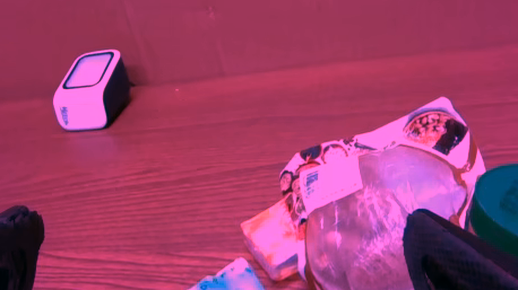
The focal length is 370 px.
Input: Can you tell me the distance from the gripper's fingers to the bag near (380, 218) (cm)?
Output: 16.6 centimetres
